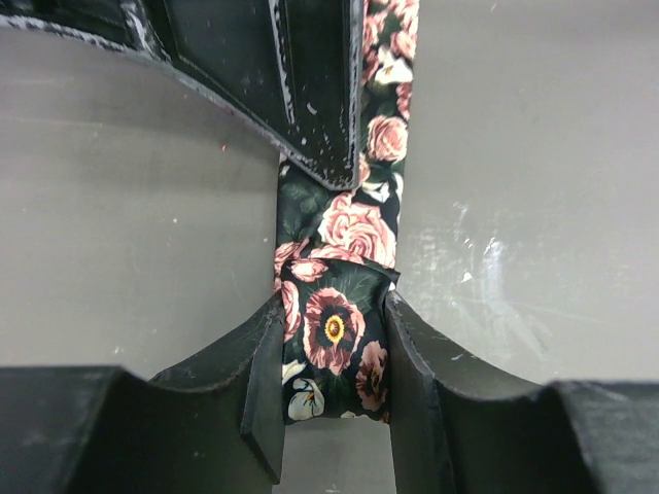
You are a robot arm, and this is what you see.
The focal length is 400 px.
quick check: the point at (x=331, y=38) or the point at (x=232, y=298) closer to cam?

The point at (x=331, y=38)

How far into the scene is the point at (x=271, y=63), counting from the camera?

Roughly 0.124 meters

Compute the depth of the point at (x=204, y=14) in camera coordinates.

Roughly 0.112 meters

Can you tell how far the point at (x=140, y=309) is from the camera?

Roughly 0.154 meters

